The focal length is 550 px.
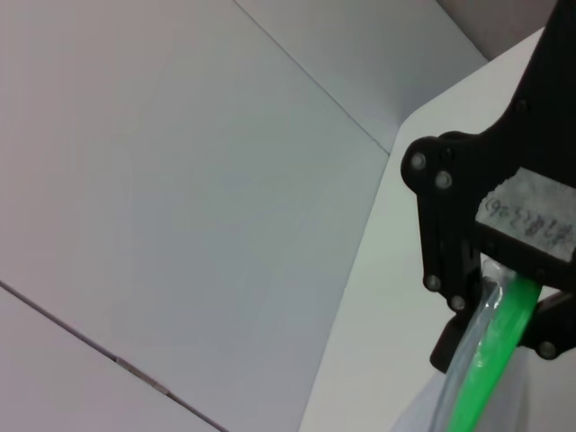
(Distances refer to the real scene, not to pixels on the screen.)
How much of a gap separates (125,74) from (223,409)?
0.924 feet

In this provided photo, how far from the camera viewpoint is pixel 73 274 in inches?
15.57

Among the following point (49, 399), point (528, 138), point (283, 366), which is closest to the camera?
point (528, 138)

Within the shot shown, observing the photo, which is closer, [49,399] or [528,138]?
[528,138]

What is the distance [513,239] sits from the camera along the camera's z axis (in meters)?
0.120

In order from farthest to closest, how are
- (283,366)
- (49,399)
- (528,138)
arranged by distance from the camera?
(283,366) > (49,399) > (528,138)

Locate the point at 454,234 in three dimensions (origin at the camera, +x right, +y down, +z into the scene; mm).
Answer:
(40, 4, 129)

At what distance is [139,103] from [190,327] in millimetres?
186

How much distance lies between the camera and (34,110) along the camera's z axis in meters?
0.406

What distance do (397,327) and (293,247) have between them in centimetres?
12.8

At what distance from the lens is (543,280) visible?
4.68 inches

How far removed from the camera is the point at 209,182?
1.546 ft

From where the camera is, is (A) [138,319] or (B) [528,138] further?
(A) [138,319]

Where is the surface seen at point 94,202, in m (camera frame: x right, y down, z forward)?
(-0.141, -0.012, 0.414)

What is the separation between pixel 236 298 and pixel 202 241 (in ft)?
0.184

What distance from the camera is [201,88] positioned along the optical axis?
48.8 centimetres

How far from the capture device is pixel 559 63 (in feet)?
0.339

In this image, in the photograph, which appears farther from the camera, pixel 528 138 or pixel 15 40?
pixel 15 40

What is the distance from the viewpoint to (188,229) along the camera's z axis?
451 millimetres

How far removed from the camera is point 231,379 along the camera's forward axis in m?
0.445

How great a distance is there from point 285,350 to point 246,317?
4.8 centimetres

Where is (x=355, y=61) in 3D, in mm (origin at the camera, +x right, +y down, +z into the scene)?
(81, -171, 600)

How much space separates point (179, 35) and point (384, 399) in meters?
0.346
